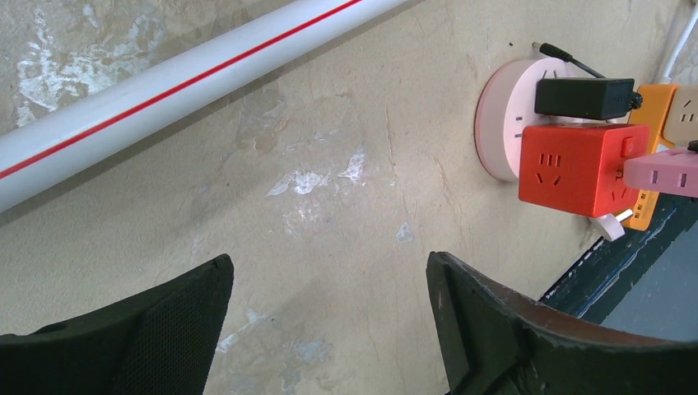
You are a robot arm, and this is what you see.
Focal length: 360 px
fingers to the white PVC pipe at [52, 148] forward along the gripper's pointing direction: 1 inch
the white PVC pipe at [52, 148] lateral position vs fingertips: 4 inches to the left
